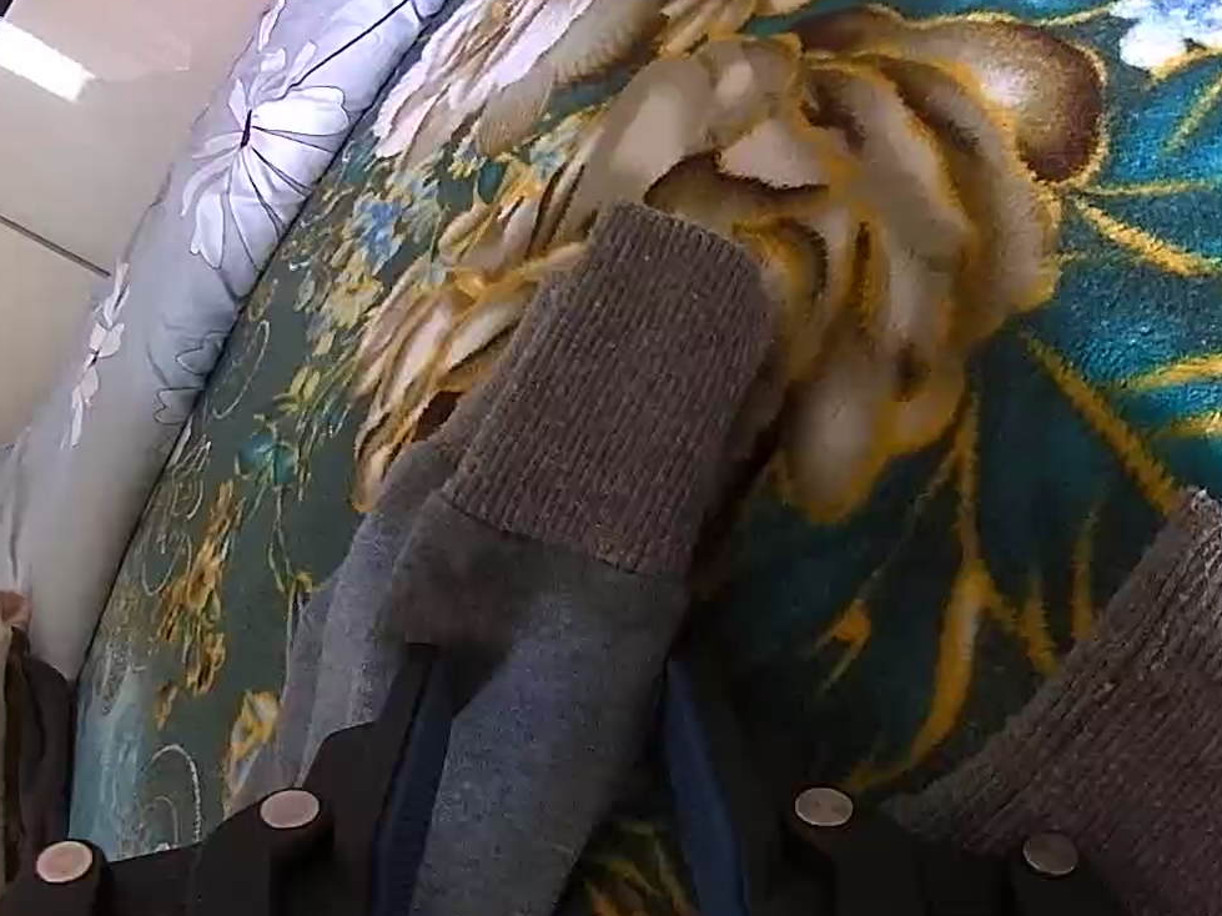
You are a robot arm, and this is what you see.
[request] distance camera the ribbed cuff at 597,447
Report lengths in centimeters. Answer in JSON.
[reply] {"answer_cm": 12.2}
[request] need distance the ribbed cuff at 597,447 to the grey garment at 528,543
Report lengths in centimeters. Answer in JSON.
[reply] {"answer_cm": 1.9}
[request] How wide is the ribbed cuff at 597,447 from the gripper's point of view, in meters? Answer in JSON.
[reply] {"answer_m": 0.039}
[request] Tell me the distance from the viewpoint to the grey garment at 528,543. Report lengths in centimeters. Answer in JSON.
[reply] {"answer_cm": 11.9}
